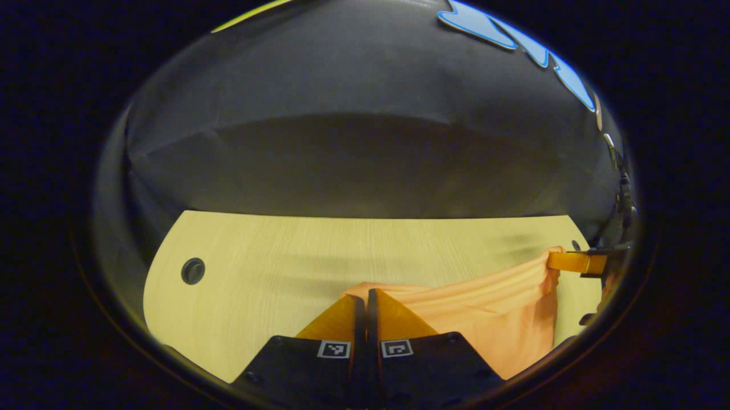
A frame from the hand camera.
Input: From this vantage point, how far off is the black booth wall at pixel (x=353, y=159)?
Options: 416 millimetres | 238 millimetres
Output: 238 millimetres
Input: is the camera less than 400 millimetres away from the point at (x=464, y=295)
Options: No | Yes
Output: Yes
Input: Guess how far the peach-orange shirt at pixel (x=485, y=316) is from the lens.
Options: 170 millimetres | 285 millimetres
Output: 170 millimetres
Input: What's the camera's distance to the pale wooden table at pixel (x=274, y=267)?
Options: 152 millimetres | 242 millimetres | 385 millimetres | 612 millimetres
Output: 242 millimetres
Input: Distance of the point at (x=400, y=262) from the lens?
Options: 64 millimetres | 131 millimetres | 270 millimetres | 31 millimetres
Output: 270 millimetres
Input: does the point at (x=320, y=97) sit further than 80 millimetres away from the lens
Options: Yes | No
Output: Yes
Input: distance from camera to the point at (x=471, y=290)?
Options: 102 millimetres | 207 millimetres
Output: 207 millimetres
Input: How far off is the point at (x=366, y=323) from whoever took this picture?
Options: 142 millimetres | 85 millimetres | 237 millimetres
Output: 85 millimetres
